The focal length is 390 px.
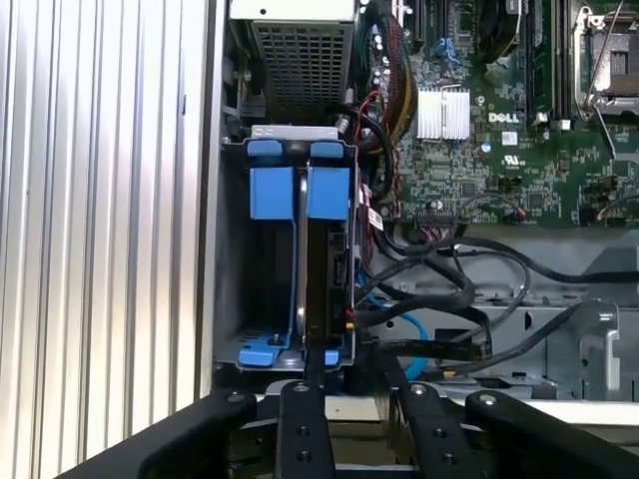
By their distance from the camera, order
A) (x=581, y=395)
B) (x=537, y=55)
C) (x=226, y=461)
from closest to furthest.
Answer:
(x=226, y=461) < (x=581, y=395) < (x=537, y=55)

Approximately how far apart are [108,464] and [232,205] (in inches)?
6.34

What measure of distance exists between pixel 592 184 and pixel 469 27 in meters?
0.173

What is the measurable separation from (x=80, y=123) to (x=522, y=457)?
16.47 inches

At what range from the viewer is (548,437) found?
0.248 feet

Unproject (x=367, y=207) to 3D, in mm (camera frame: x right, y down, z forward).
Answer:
(34, -25, 285)

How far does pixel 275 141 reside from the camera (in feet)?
0.641

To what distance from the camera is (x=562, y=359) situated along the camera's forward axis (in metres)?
0.234

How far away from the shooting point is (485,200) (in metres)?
0.335

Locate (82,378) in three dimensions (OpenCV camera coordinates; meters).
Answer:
(-0.216, 0.124, 0.349)

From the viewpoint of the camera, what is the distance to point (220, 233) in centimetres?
19.8

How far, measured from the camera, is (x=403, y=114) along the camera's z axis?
275 millimetres

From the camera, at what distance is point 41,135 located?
1.184 ft

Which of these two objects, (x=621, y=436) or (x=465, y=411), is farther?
(x=621, y=436)

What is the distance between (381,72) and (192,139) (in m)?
0.182

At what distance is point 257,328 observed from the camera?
0.880 ft

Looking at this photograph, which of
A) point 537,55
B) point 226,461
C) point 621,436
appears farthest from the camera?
point 537,55

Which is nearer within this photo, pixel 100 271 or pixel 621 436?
pixel 621 436

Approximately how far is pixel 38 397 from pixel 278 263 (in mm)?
248

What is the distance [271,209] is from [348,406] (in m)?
0.102

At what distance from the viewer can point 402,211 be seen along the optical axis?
33.5 cm

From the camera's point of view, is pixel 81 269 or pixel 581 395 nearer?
pixel 581 395

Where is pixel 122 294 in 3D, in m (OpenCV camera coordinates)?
(-0.182, 0.048, 0.355)
